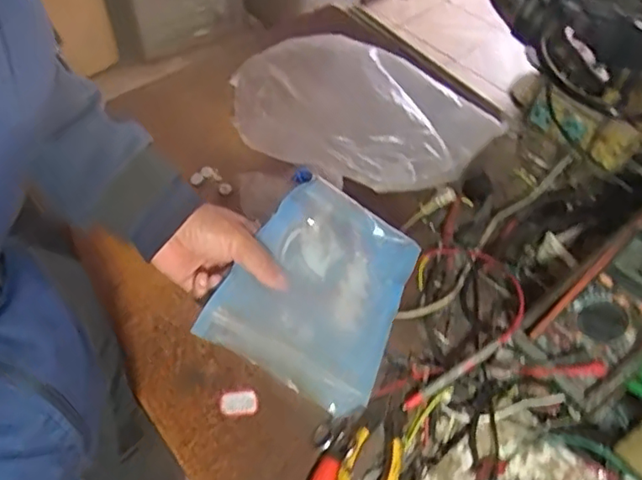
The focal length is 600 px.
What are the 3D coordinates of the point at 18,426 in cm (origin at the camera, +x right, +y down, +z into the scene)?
(-19.2, 11.9, 38.2)

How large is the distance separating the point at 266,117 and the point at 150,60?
5.721ft

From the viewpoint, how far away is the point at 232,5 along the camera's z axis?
2.35 metres

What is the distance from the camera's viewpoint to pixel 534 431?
586mm

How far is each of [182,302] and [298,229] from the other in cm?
19.4

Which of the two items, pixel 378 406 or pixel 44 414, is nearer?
pixel 44 414

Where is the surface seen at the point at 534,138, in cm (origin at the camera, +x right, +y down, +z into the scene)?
(30.2, -14.5, 85.2)

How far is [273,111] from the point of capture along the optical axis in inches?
30.17

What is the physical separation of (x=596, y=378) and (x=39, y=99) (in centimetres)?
55.3

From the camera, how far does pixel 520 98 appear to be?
6.924 feet

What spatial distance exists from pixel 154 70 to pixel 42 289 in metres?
2.08

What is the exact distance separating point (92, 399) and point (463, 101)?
0.60 metres

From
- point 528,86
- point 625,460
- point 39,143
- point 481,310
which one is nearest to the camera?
point 39,143

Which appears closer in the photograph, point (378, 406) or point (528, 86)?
point (378, 406)

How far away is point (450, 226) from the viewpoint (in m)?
0.76

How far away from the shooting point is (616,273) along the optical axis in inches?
24.24

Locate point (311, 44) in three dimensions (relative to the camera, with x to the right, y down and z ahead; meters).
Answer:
(-0.012, -0.250, 0.767)

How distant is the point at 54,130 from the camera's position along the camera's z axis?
0.49m

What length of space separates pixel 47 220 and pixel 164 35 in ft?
6.70

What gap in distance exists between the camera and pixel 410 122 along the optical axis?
71.8 cm

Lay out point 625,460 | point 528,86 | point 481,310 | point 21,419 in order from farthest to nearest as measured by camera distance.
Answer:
point 528,86 → point 481,310 → point 625,460 → point 21,419

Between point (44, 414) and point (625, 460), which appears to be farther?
point (625, 460)

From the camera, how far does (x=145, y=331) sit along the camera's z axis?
664 millimetres
